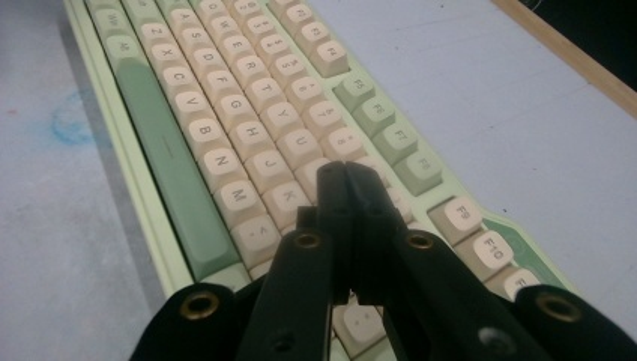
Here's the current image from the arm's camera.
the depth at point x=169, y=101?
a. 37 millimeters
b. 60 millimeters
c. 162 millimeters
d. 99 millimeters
c
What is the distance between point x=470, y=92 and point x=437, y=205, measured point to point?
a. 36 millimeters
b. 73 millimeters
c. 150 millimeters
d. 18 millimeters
c
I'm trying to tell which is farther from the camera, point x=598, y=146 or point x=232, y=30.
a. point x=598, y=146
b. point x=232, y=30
a
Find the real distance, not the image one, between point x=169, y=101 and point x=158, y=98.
5 millimeters.
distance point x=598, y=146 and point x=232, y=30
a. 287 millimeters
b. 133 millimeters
a
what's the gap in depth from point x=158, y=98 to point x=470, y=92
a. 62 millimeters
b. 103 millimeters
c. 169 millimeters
b
